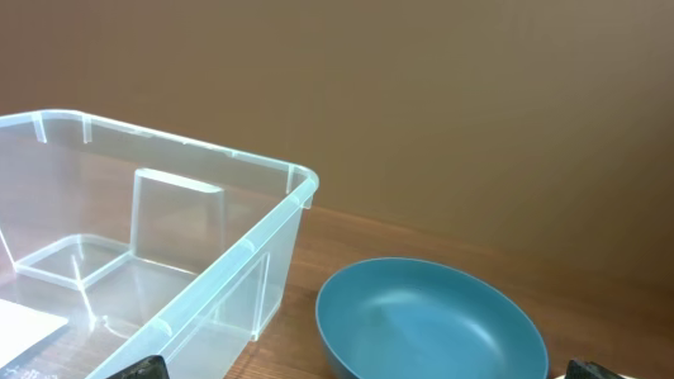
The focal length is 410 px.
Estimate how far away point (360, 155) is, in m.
0.601
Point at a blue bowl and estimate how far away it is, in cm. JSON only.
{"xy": [436, 346], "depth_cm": 39.7}
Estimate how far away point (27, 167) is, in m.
0.370
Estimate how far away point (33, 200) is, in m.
0.383
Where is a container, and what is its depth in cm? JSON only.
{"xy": [137, 219], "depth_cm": 40.6}
